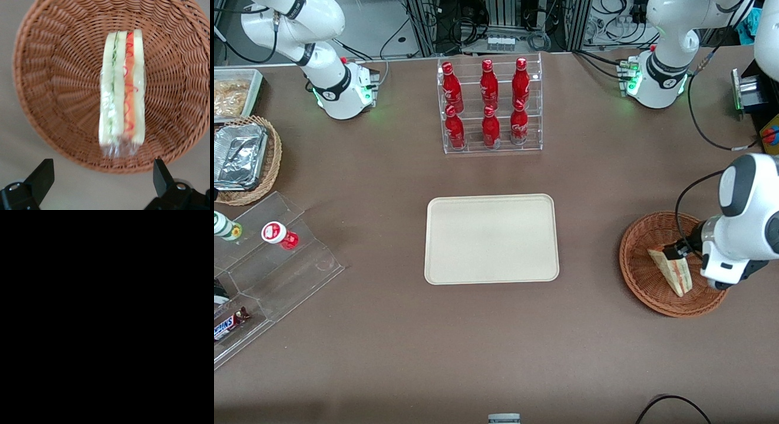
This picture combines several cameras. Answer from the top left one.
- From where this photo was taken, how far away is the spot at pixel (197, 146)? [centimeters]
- 30.4 cm, roughly.
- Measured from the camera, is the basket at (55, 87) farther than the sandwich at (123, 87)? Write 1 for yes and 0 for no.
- 1
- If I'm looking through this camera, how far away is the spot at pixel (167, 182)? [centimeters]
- 11.0 cm or so.
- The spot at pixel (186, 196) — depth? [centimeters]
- Close to 9.2 cm.
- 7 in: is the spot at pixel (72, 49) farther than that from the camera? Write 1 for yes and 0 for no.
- 1
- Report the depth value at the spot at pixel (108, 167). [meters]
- Depth: 0.297 m.
